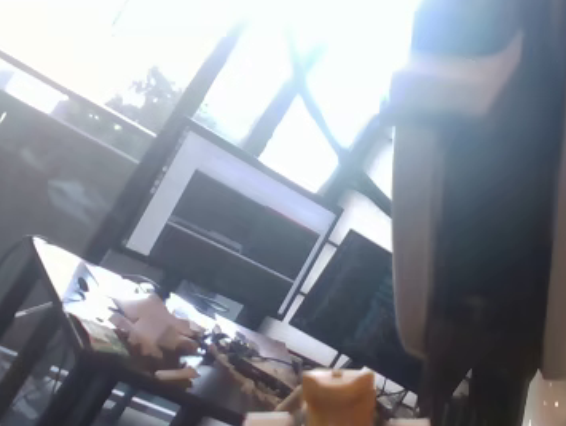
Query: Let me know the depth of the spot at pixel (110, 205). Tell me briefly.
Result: Approximately 3.16 meters.
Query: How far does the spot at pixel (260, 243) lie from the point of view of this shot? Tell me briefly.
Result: 2.60 meters or so.
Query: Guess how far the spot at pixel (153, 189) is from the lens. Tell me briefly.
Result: Roughly 2.45 meters from the viewpoint.
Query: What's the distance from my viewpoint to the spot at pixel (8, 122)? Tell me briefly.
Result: Around 3.01 meters.
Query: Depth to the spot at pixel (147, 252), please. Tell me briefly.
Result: 2.47 meters, roughly.
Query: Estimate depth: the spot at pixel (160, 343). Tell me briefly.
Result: Somewhere near 2.12 meters.
